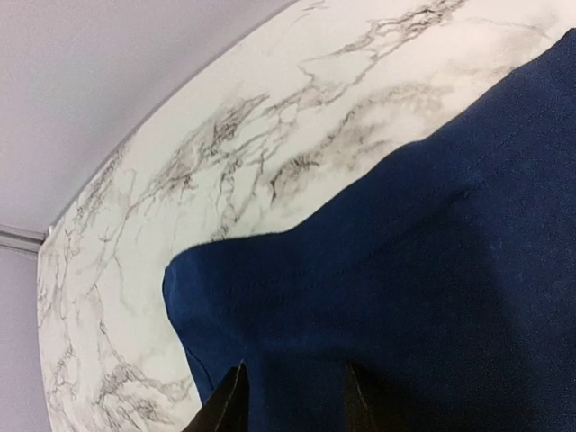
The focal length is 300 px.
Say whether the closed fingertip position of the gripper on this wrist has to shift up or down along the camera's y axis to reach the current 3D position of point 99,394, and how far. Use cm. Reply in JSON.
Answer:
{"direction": "down", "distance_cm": 8.6}

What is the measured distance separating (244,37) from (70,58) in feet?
0.450

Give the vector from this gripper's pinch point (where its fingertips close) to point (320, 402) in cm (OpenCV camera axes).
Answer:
(0.8, 1.0, 0.0)

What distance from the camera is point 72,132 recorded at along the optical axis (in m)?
0.233

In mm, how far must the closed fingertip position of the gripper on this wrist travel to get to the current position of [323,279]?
36

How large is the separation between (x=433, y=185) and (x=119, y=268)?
7.99 inches

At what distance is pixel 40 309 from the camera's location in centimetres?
30.6

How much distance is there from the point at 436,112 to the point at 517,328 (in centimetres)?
8.0

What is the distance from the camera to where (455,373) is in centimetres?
7.3

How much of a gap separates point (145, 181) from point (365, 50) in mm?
163

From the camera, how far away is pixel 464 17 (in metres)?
0.100

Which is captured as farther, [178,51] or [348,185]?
[178,51]

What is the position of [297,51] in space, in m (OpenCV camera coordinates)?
(0.002, -0.091, 0.146)

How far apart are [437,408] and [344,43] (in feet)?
0.514

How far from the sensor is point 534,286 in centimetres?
6.5

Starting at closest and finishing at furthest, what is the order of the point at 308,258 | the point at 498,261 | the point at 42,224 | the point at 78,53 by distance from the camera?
the point at 498,261 → the point at 308,258 → the point at 78,53 → the point at 42,224

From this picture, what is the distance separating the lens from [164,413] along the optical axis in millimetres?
141

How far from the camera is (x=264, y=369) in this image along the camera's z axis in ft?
0.346

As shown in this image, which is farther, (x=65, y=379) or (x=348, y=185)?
(x=65, y=379)

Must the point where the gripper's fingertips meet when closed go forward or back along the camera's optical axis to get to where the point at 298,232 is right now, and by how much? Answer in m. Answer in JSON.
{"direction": "forward", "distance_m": 0.024}

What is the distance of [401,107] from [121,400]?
0.799ft

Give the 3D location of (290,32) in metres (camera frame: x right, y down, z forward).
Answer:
(-0.002, -0.110, 0.153)

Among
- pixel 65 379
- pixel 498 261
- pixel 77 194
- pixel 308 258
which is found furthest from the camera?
pixel 77 194

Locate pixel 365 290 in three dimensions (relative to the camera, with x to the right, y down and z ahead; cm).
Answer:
(2.3, 2.2, 9.4)

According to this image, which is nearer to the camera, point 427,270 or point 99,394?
point 427,270

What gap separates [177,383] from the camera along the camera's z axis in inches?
5.47

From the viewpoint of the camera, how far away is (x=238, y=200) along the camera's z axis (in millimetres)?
142
